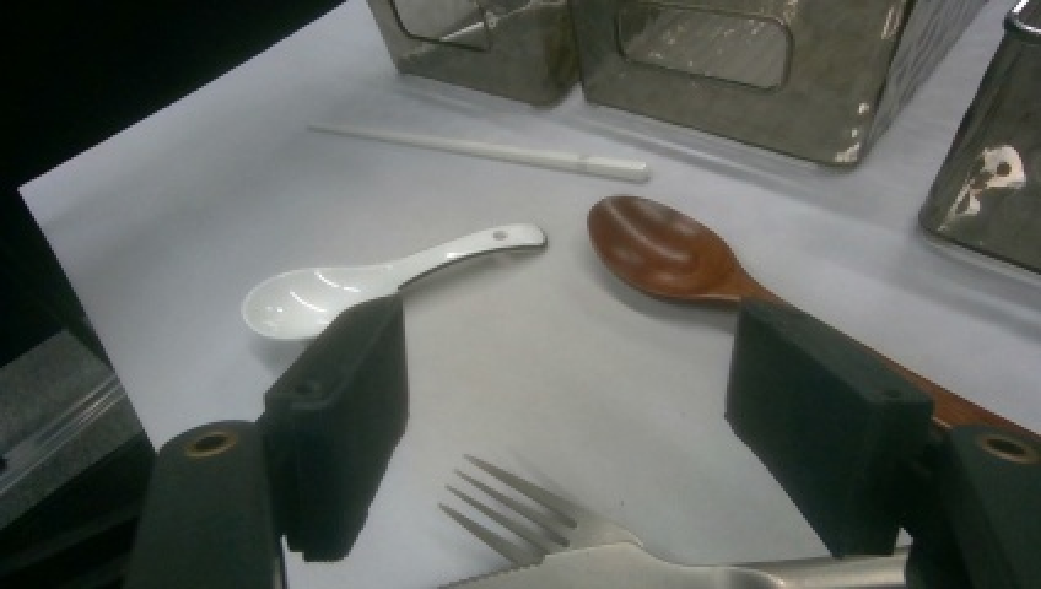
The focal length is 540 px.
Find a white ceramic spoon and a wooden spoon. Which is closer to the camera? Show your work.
White ceramic spoon: pixel (371, 281), depth ≈ 23.8 cm
Wooden spoon: pixel (669, 254), depth ≈ 20.1 cm
Depths: 20.1 < 23.8
Closer: wooden spoon
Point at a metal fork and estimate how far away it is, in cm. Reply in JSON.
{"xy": [529, 516], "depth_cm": 16.7}
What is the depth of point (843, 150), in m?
0.221
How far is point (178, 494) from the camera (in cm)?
5.5
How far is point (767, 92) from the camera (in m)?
0.224
